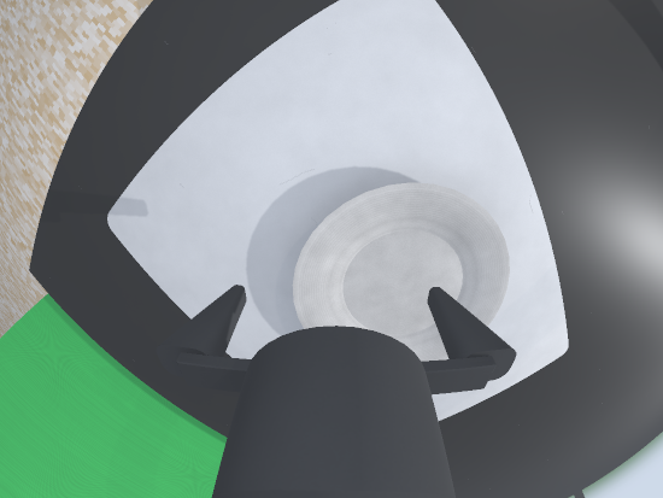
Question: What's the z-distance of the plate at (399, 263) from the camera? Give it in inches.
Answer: 8.9

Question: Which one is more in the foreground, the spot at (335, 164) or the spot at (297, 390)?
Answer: spot at (297, 390)

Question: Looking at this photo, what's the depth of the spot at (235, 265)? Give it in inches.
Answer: 9.3

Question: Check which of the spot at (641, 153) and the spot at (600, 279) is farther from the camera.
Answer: spot at (600, 279)

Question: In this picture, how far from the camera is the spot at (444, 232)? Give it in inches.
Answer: 8.3

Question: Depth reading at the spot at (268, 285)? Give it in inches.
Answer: 9.6

